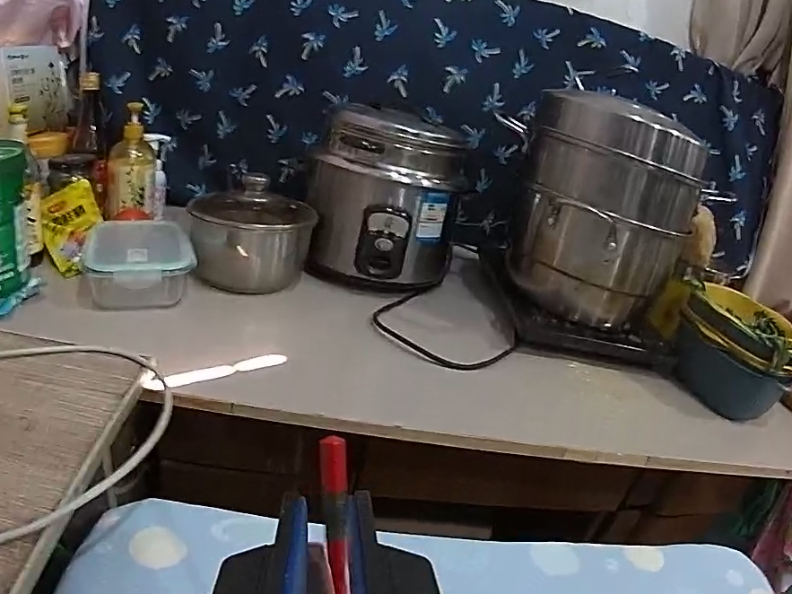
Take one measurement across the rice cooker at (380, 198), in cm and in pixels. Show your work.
Physical size ≈ 22.2 cm
Edge pixels: (310, 184), (456, 213)
Size in pixels = √((456 − 310)² + (213 − 184)²) = 149 px
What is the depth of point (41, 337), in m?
0.541
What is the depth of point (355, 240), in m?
0.776
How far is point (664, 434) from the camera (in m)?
0.606
